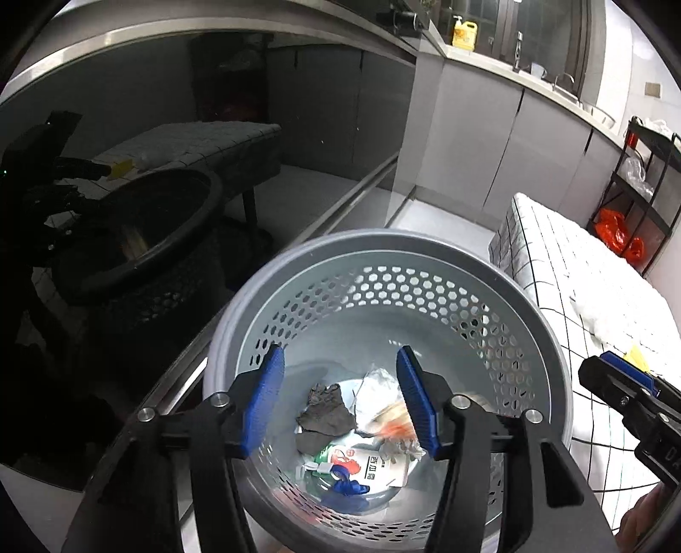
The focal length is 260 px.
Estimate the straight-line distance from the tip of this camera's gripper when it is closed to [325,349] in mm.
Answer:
171

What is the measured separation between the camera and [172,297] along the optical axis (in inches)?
7.37

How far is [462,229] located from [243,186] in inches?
44.72

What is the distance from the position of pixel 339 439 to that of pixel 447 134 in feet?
3.875

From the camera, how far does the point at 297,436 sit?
308mm

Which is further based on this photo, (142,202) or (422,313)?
(422,313)

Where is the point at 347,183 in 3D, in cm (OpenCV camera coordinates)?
(1.0, -17.0, 41.6)

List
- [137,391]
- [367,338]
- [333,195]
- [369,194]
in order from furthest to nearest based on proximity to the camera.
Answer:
[369,194] → [333,195] → [367,338] → [137,391]

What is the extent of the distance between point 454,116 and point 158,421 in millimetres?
1249

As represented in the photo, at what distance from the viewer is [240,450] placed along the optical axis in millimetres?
64

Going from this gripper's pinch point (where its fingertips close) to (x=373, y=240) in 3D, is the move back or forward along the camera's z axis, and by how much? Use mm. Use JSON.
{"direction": "forward", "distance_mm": 102}

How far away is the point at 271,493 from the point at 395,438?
0.811 ft

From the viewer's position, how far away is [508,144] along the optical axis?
832 millimetres

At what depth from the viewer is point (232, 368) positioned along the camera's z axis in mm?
142

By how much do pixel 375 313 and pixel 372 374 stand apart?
126 millimetres

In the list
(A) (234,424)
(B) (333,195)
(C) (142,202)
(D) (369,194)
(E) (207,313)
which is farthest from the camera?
(D) (369,194)

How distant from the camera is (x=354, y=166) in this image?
41.4 centimetres

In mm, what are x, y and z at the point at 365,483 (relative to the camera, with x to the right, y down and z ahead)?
(31, 252, 259)

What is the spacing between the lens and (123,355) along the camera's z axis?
145mm

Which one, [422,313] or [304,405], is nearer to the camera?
[422,313]

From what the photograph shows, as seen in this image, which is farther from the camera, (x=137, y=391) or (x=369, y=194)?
(x=369, y=194)

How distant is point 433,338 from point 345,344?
0.346 ft

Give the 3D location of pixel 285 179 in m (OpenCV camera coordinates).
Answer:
(-0.060, -0.115, 0.264)

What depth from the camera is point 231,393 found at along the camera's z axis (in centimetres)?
8.3

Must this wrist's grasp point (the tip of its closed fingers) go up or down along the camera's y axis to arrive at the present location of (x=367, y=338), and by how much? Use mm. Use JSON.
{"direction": "down", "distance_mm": 31}

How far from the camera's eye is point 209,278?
0.732ft

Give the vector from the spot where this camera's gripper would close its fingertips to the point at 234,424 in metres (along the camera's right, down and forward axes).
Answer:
(-0.034, 0.010, -0.061)
